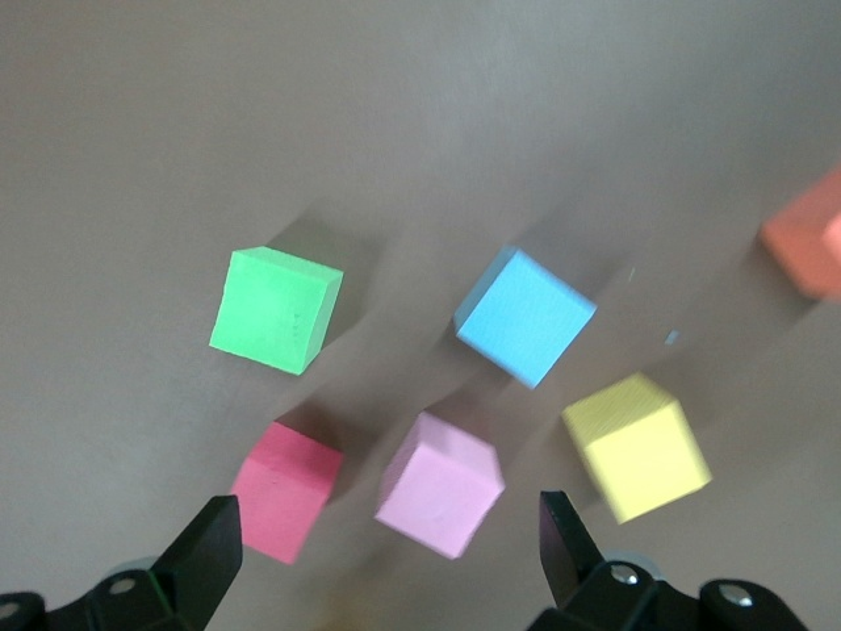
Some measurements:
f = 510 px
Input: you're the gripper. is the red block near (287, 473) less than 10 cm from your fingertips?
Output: No
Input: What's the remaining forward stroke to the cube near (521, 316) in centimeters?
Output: 14.4 cm
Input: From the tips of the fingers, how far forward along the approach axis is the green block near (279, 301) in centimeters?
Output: 14.7 cm
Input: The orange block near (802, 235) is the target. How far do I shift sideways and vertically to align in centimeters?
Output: 24.8 cm right, 9.3 cm up
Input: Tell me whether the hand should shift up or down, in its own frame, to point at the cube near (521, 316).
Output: Up
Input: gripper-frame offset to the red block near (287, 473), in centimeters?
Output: 7.7 cm left, 6.1 cm down, 16.2 cm forward
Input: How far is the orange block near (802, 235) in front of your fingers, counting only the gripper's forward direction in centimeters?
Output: 15.9 cm
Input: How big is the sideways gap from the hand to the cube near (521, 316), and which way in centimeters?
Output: 7.0 cm right
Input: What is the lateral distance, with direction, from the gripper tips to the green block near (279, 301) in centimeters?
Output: 7.4 cm left
